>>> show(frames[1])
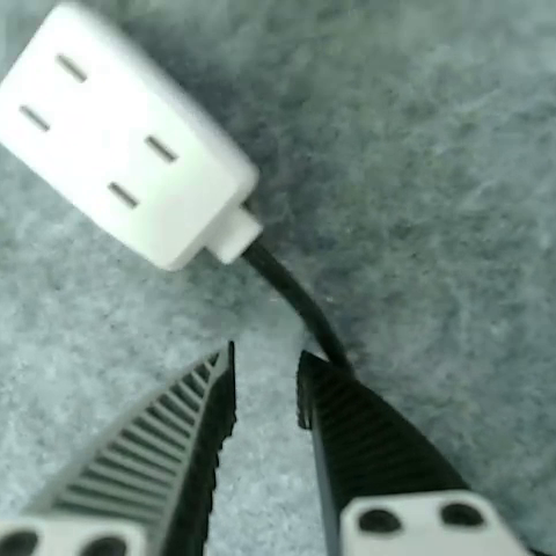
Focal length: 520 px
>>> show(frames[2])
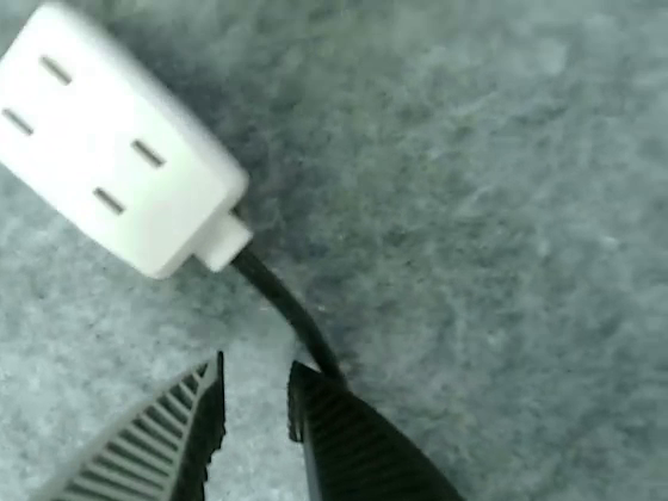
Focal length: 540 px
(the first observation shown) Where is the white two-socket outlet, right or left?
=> left
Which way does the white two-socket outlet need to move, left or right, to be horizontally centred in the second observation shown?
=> right
